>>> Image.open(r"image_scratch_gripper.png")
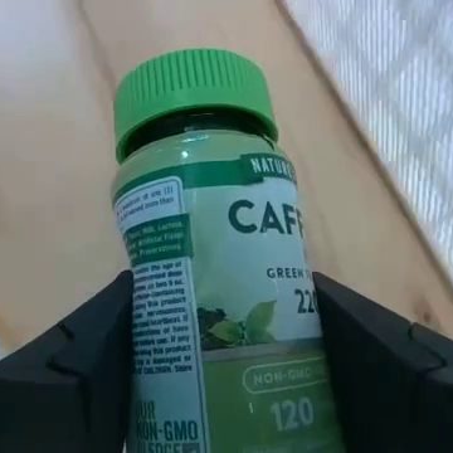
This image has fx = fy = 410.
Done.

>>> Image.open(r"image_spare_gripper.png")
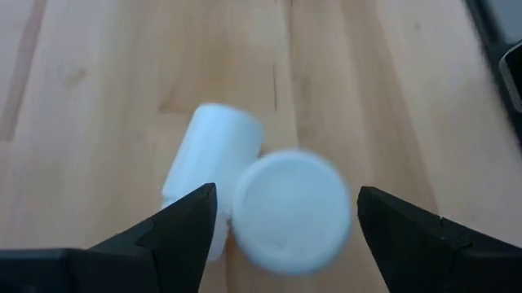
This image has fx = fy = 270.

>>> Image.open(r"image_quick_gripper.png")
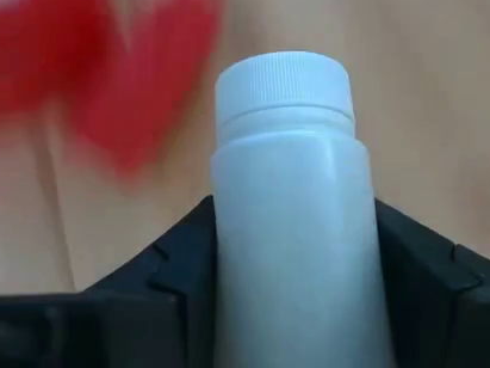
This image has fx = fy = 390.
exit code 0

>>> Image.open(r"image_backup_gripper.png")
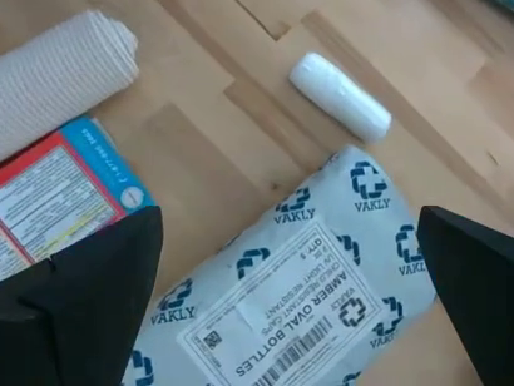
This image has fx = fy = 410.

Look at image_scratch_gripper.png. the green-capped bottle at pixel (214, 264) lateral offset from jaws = Left by 0.6 cm.
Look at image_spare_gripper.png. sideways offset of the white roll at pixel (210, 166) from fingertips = Left by 3.4 cm.
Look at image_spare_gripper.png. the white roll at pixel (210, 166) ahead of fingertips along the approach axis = 1.3 cm.
